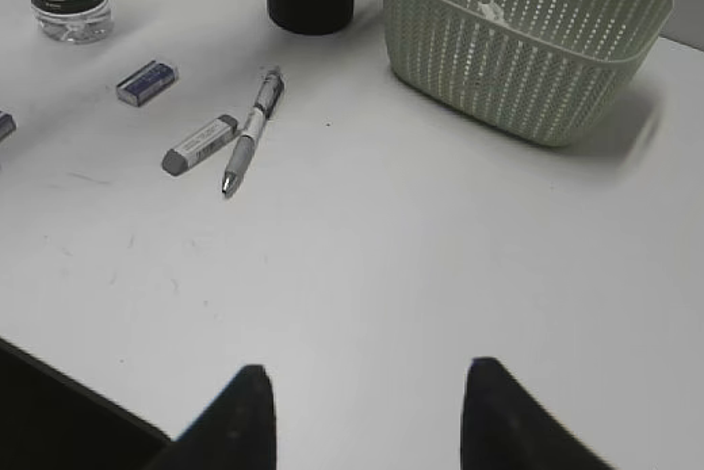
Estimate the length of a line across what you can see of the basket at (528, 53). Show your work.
Physical size ≈ 19.2 cm
Edges: (390, 60), (642, 60)
Size in the image = 642 - 390 = 252 px
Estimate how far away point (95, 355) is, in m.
0.37
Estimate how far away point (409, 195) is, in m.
0.47
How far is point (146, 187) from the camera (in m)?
0.45
